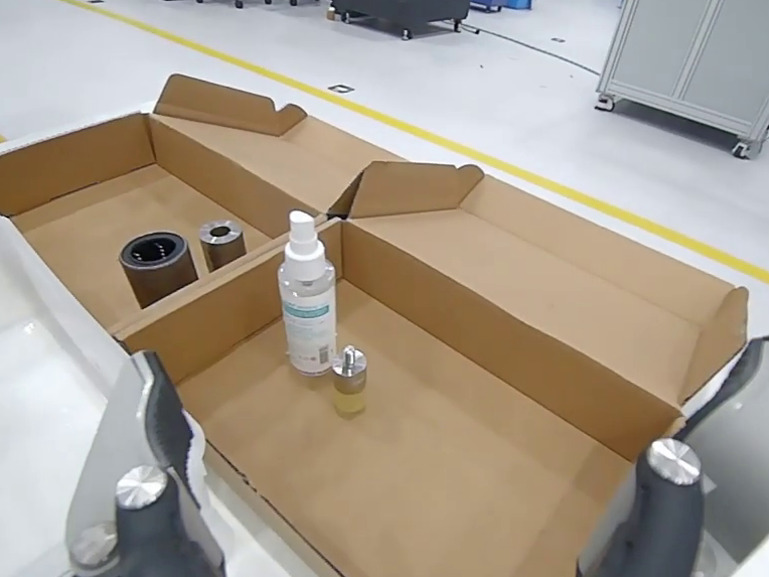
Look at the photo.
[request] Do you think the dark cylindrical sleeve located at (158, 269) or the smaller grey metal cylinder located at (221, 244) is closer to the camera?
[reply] dark cylindrical sleeve
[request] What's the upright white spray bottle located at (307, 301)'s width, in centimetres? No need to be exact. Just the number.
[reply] 4
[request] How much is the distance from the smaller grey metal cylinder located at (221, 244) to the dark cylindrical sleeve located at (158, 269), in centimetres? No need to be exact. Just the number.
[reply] 7
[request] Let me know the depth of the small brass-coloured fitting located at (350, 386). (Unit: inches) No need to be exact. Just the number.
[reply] 14
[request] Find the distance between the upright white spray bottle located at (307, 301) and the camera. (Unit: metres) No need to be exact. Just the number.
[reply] 0.34
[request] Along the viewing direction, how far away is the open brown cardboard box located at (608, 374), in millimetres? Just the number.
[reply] 345
